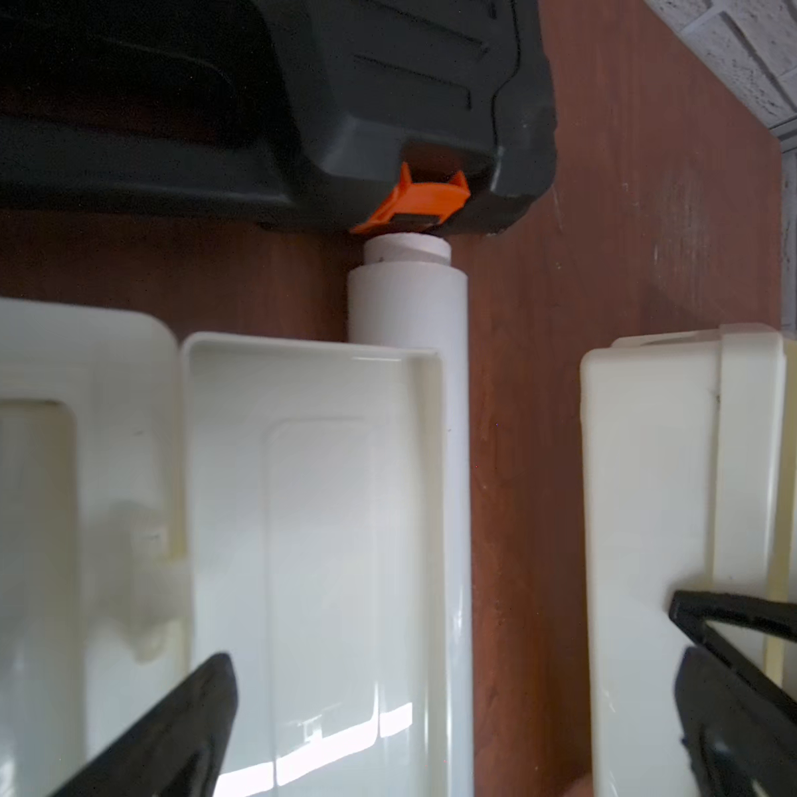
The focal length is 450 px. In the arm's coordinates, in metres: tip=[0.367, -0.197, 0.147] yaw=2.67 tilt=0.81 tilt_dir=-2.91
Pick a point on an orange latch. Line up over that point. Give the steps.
Orange latch: pixel (419, 206)
Going straight down, the gripper lands at: (353, 585)
Error right in the picture ≈ 0.036 m
Error up in the picture ≈ 0.126 m
Picture right, in the arm's axes = (cos(yaw), sin(yaw)) = (cos(2.67), sin(2.67)) = (-0.891, 0.454)
Picture up, in the arm's axes = (-sin(yaw), cos(yaw)) = (-0.454, -0.891)
Move = error right × picture right + error up × picture up = 0.036 × (-0.891, 0.454) + 0.126 × (-0.454, -0.891) = (-0.089, -0.096) m
Target = tip + move = (0.367, -0.197) + (-0.089, -0.096) = (0.278, -0.293) m
Distance to move = √((-0.089)² + (-0.096)²) = 0.131 m
Lined up before the move (within 0.02 m)? 0.131 ≥ 0.02, so no
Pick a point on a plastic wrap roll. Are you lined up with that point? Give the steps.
Plastic wrap roll: pixel (406, 291)
Going straight down, the gripper lands at: (353, 585)
Error right in the picture ≈ 0.035 m
Error up in the picture ≈ 0.096 m
Picture right, in the arm's axes = (cos(yaw), sin(yaw)) = (cos(2.67), sin(2.67)) = (-0.891, 0.454)
Picture up, in the arm's axes = (-sin(yaw), cos(yaw)) = (-0.454, -0.891)
Move = error right × picture right + error up × picture up = 0.035 × (-0.891, 0.454) + 0.096 × (-0.454, -0.891) = (-0.075, -0.070) m
Target = tip + move = (0.367, -0.197) + (-0.075, -0.070) = (0.292, -0.267) m
Distance to move = √((-0.075)² + (-0.070)²) = 0.103 m
Lined up (within 0.02 m)? 0.103 ≥ 0.02, so no
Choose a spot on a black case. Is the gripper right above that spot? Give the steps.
Black case: pixel (317, 92)
Going straight down, the gripper lands at: (353, 585)
Error right in the picture ≈ -0.012 m
Error up in the picture ≈ 0.138 m
Picture right, in the arm's axes = (cos(yaw), sin(yaw)) = (cos(2.67), sin(2.67)) = (-0.891, 0.454)
Picture up, in the arm's axes = (-sin(yaw), cos(yaw)) = (-0.454, -0.891)
Move = error right × picture right + error up × picture up = -0.012 × (-0.891, 0.454) + 0.138 × (-0.454, -0.891) = (-0.052, -0.128) m
Target = tip + move = (0.367, -0.197) + (-0.052, -0.128) = (0.315, -0.325) m
Distance to move = √((-0.052)² + (-0.128)²) = 0.138 m
Lined up (within 0.02 m)? 0.138 ≥ 0.02, so no
